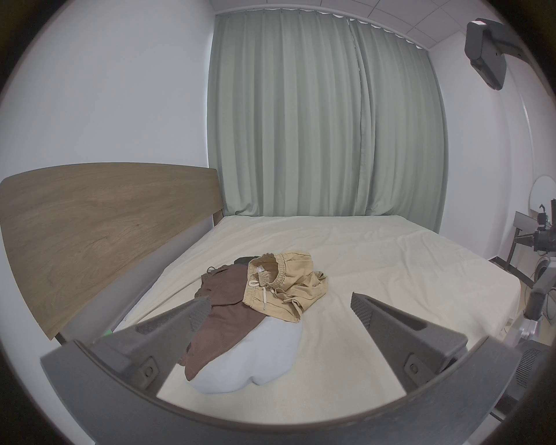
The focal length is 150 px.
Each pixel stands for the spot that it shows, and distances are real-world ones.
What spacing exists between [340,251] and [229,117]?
1.422 metres

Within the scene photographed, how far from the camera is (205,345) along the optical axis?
0.252 metres

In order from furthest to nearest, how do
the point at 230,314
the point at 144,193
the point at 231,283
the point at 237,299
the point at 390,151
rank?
the point at 390,151, the point at 144,193, the point at 231,283, the point at 237,299, the point at 230,314

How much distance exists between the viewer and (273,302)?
0.397 metres

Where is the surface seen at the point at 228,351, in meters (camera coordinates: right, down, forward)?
(-0.109, 0.283, 0.258)

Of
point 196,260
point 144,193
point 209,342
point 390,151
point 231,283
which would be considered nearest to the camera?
point 209,342

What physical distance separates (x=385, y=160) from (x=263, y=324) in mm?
1746

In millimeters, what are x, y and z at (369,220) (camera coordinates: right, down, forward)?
(885, -29, 1323)

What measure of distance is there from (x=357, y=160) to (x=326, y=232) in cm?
87.6

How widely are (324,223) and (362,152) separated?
81.8 cm

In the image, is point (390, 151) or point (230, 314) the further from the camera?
point (390, 151)

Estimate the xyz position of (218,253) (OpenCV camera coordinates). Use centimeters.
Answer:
(-30.5, 15.7, 73.4)

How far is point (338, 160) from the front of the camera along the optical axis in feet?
4.397

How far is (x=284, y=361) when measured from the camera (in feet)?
0.829

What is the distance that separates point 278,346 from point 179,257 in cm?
64.8

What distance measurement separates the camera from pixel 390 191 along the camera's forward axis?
1.375 meters

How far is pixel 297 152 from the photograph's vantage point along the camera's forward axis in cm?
132.9

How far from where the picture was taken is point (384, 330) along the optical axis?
0.185ft

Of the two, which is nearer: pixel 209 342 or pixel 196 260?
pixel 209 342

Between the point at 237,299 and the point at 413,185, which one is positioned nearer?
the point at 237,299

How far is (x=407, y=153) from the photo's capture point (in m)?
1.237

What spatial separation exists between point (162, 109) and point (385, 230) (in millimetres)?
1751

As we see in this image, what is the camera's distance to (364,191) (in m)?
1.387
